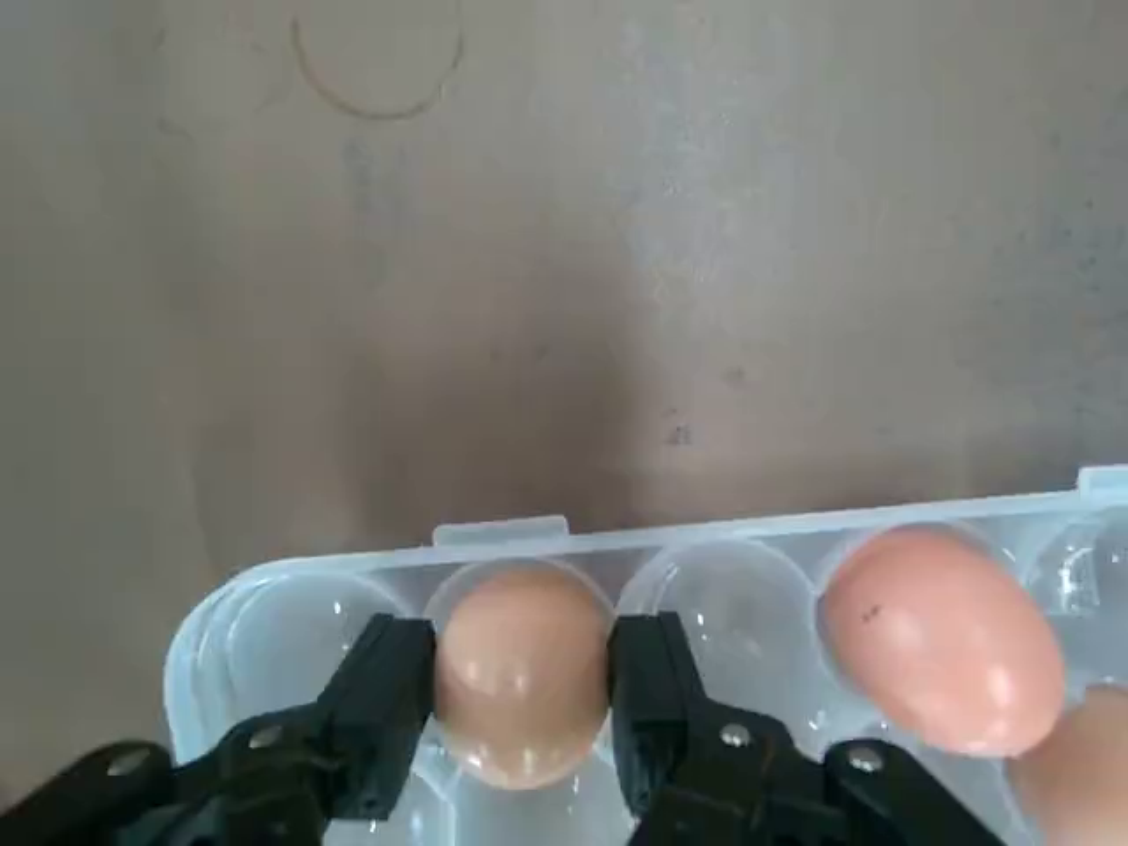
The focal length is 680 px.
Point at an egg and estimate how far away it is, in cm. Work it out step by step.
Location: (942, 638)
Edges: (884, 710), (1015, 579)
Size in the image = sqrt((1015 - 884)^2 + (710 - 579)^2) = 185 px
True size: about 4.0 cm
Depth = focal length * true size / size in the image = 680 * 4.0 / 185 = 14.7 cm
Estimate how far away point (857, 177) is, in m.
0.169
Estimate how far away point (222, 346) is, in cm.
18.0
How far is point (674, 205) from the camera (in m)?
0.172
